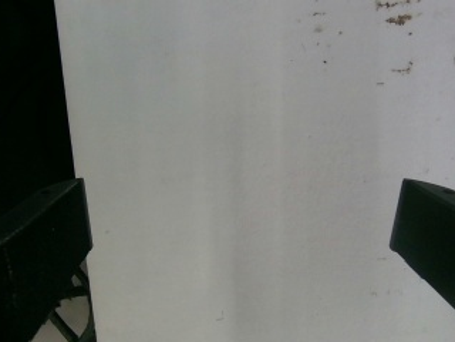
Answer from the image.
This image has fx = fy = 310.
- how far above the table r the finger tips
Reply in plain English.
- To bring its tips level with the table, the hand must descend 112 mm.
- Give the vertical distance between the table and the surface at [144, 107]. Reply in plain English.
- The surface at [144, 107] is 0 mm above the table.
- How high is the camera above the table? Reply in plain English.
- The lens's height over the table is 223 mm.
